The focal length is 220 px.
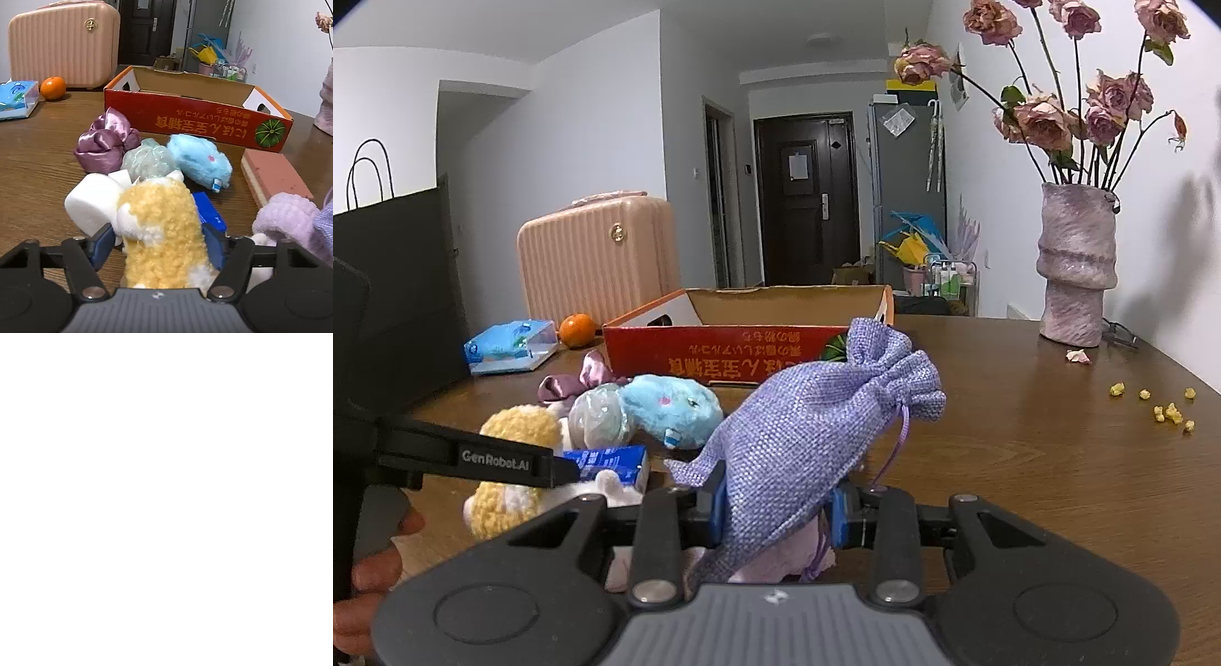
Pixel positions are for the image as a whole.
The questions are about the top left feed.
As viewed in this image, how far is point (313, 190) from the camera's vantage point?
300mm

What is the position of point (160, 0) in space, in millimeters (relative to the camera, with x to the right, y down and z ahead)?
(-81, -3415, 3576)

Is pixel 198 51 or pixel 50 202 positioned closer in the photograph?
pixel 50 202

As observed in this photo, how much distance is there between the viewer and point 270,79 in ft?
4.650

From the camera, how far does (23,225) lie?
18.6 centimetres

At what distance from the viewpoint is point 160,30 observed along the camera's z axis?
3992 millimetres

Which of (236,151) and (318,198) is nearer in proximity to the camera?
(318,198)

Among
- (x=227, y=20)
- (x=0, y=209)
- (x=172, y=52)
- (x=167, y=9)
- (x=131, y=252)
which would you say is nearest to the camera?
(x=131, y=252)

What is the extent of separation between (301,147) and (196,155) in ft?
1.081

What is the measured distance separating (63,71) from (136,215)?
51.7 cm

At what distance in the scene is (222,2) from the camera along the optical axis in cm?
226.4

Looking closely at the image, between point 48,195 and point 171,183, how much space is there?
0.544 feet

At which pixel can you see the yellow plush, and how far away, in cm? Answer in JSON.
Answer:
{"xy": [160, 230], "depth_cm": 11.7}

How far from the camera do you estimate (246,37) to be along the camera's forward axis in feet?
6.151

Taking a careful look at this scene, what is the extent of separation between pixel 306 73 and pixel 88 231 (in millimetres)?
1291

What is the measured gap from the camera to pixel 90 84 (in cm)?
50.9

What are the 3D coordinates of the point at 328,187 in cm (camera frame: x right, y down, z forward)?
(28.7, 3.4, 31.3)

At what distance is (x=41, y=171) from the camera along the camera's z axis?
0.256m
